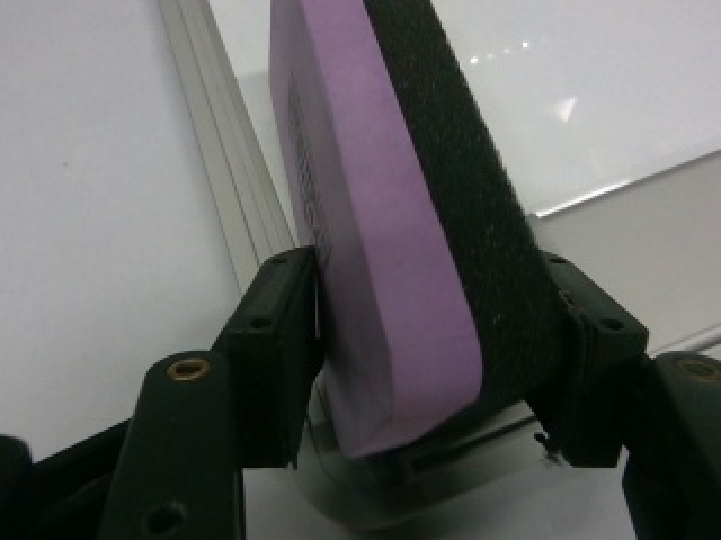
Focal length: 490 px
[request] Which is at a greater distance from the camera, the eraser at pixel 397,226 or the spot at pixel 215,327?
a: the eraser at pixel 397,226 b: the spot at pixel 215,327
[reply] b
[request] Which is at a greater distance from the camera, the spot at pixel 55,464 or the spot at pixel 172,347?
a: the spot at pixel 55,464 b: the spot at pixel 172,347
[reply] b
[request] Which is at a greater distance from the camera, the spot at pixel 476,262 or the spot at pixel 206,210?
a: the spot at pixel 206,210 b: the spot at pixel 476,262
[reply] a
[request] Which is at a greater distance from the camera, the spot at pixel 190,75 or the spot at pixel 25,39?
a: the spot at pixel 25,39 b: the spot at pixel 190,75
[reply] a
